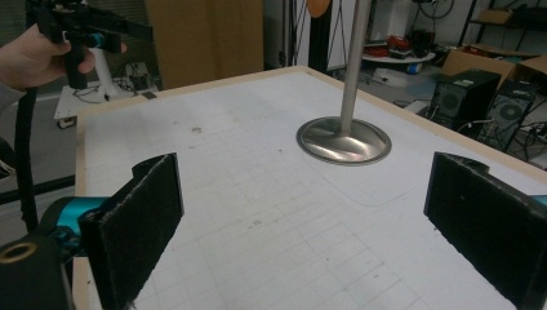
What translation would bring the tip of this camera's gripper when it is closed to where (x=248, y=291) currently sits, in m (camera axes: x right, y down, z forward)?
(-0.030, 0.110, 0.126)

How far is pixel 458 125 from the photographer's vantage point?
5.111 ft

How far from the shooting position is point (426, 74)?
2786 millimetres

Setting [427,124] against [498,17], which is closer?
[427,124]

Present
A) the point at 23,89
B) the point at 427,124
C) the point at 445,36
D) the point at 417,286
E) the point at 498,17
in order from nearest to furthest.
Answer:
the point at 417,286 < the point at 23,89 < the point at 427,124 < the point at 498,17 < the point at 445,36

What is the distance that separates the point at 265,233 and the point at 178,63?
76.12 inches

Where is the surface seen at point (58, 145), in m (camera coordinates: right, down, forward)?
(-1.306, -0.056, 1.696)

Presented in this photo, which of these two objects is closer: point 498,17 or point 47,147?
point 47,147

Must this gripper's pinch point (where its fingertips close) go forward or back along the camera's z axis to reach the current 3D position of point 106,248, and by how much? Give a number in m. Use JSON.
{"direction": "back", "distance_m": 0.056}

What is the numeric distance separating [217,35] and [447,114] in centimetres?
154.4

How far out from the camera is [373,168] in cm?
38.3

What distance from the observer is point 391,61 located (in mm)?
2666

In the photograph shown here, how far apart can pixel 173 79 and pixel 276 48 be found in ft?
2.970

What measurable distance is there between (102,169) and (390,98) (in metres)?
2.300

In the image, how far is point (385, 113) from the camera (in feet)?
1.738

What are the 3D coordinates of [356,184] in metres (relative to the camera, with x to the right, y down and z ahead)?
(0.106, 0.037, 0.355)

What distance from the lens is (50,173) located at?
1459 mm

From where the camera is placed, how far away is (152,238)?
7.4 centimetres

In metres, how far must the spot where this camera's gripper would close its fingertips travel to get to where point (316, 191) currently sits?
0.240

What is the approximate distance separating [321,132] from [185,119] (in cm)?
25.1

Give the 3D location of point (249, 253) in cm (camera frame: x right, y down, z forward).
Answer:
(-2.3, 9.6, 27.0)

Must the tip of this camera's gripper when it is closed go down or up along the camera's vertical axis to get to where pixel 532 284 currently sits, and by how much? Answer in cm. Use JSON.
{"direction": "down", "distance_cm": 2.1}

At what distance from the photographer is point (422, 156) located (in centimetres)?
40.5

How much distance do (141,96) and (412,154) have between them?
55.4cm

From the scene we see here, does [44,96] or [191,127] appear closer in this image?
[191,127]

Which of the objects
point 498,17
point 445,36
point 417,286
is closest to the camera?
point 417,286

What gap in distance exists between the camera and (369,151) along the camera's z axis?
1.338ft
